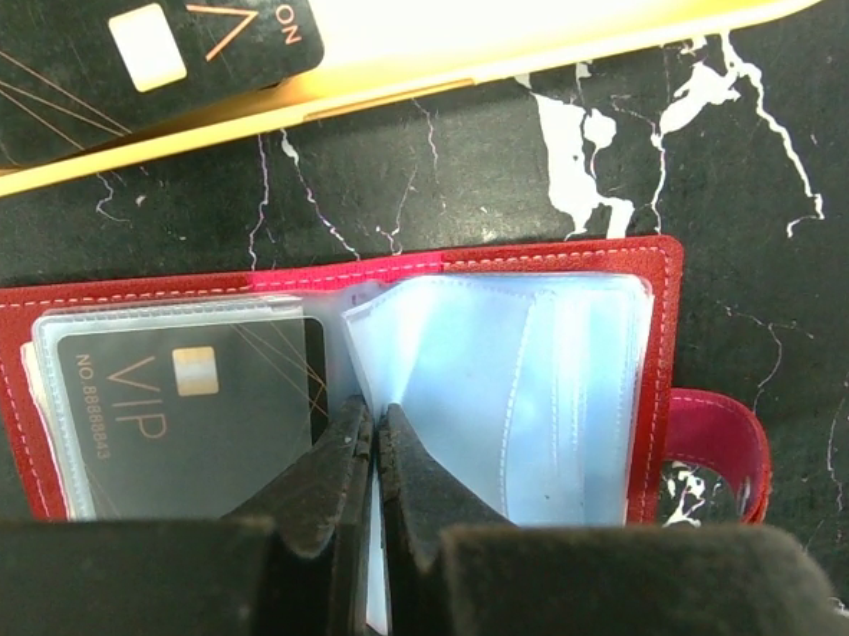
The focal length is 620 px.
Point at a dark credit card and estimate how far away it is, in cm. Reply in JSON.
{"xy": [198, 399], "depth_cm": 14.1}
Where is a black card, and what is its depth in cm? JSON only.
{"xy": [62, 69], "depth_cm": 9.5}
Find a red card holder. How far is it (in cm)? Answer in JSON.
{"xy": [697, 428], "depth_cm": 16.4}
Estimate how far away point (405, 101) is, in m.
0.130
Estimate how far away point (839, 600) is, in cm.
20.2
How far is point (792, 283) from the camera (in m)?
0.158
